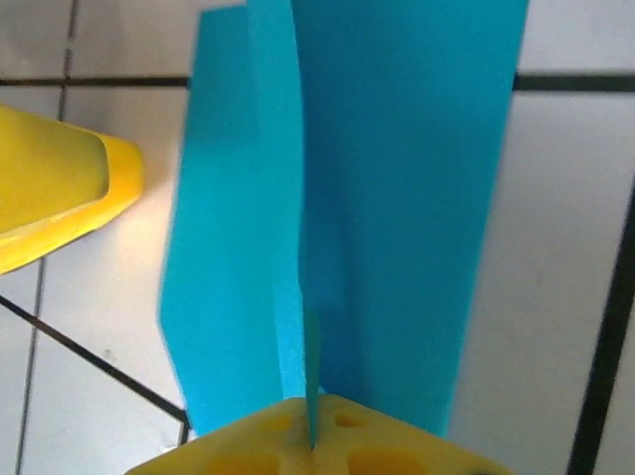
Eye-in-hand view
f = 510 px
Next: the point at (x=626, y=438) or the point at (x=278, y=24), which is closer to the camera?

point at (x=626, y=438)

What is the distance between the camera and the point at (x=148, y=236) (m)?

0.163

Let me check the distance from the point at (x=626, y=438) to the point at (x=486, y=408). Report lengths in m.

0.023

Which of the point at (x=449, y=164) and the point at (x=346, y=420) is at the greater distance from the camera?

point at (x=449, y=164)

